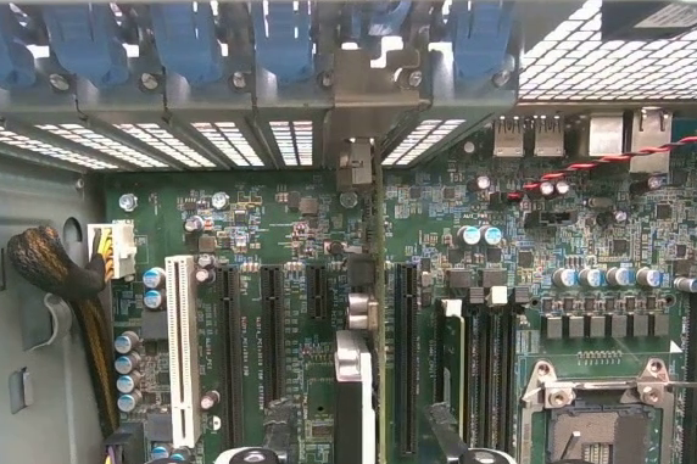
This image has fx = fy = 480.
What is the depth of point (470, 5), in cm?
9.3
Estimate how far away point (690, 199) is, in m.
0.23
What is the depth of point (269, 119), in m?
0.12
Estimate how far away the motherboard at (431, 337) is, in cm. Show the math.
True size: about 27.1 cm
Edges: (119, 353), (688, 325)
Size in the image = sqrt((688 - 119)^2 + (353 - 325)^2) = 570 px
Distance = focal length * true size / size in the image = 480 * 27.1 / 570 = 22.8 cm
